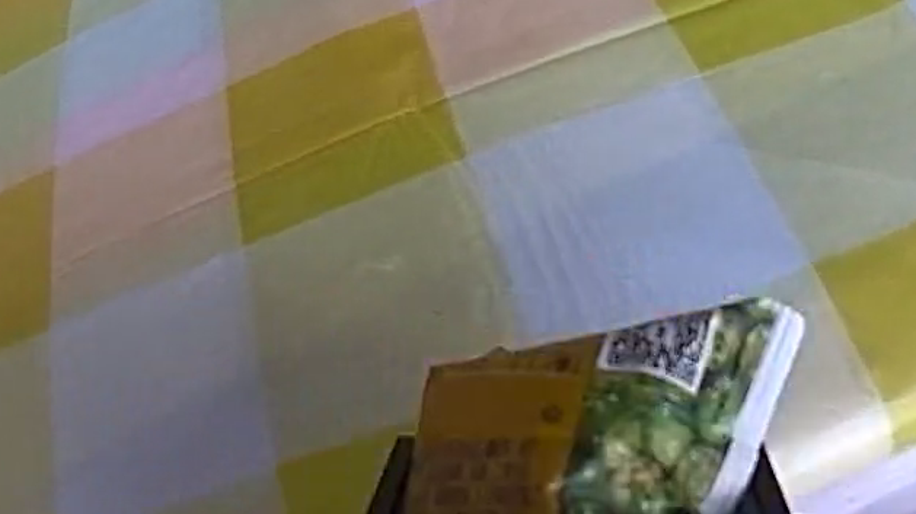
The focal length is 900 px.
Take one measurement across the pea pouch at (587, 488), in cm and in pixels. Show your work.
Real size: about 3.8 cm
Edges: (410, 480), (740, 495)
Size in the image = sqrt((740 - 410)^2 + (495 - 480)^2) = 330 px
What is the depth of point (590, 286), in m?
0.178
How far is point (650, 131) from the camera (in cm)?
19.6
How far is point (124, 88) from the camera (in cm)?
23.5
